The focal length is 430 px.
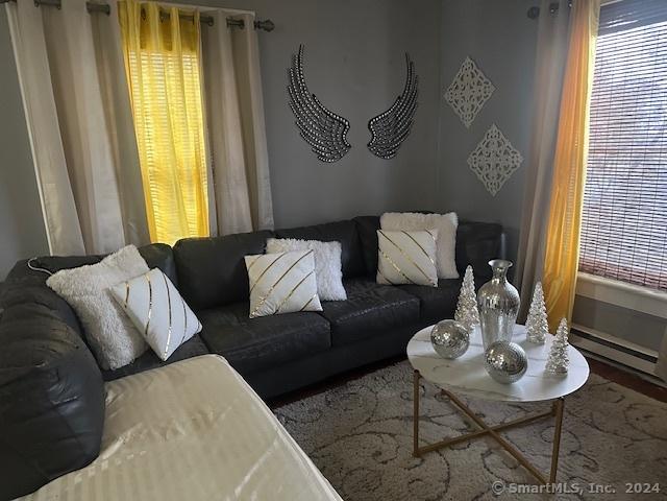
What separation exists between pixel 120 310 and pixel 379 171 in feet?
7.57

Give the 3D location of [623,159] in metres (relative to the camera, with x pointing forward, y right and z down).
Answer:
(2.61, 1.74, -0.55)

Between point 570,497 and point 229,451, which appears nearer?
point 229,451

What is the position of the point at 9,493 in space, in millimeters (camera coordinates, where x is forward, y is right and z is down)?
(1131, -843, 631)

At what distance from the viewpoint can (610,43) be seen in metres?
2.58

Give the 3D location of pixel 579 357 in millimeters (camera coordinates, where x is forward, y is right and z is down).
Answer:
(1863, 1058, 458)

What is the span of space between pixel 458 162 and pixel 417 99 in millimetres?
626

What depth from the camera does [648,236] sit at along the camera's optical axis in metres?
2.55

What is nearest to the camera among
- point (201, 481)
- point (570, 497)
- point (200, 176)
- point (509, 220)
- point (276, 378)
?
point (201, 481)

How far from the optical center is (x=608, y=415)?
7.16 ft

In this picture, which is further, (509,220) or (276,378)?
(509,220)

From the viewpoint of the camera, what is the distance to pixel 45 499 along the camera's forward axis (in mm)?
1112

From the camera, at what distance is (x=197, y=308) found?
258cm

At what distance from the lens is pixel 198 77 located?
2662 mm

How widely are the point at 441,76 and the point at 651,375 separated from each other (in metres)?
2.65

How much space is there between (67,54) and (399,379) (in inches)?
101

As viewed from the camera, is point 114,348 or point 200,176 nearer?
point 114,348

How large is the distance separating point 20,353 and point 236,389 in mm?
687

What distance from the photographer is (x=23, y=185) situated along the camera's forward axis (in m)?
2.42

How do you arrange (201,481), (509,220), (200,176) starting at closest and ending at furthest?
(201,481), (200,176), (509,220)

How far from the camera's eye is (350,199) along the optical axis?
350 centimetres

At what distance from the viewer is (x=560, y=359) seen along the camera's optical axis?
1.73 metres

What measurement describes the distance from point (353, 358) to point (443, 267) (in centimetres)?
94
